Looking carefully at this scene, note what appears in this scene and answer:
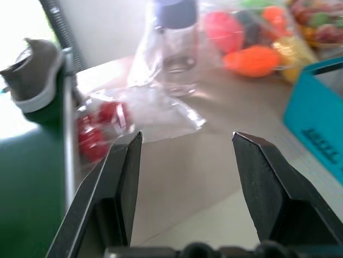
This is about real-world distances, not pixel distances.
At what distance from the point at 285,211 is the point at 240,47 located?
1.104 ft

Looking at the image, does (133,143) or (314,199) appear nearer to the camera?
(314,199)

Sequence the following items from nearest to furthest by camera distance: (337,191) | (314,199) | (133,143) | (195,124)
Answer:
(314,199)
(133,143)
(337,191)
(195,124)

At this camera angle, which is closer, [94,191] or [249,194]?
[94,191]

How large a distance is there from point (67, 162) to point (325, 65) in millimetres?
309

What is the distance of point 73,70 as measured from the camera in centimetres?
35.6

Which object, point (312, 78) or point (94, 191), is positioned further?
point (312, 78)

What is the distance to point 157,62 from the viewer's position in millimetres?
362

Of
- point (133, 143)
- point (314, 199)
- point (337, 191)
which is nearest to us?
point (314, 199)

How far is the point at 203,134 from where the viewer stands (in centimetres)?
30.6

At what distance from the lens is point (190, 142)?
29.9cm

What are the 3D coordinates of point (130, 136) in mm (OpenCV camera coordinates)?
(-17, 3, 86)

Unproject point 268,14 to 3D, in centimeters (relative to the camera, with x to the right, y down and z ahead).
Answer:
(15.7, -18.5, 34.3)

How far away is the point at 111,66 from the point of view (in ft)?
1.510

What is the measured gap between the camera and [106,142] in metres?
0.297

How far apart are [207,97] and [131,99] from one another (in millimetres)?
128

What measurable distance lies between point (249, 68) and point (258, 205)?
0.312m

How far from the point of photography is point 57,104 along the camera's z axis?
11.32 inches

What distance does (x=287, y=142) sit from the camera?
27.9cm

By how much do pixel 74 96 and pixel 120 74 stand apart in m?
0.134

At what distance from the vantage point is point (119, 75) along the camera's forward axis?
0.430m

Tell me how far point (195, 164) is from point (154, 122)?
0.316ft

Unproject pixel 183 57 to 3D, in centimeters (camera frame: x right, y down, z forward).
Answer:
(1.8, -11.2, 33.5)
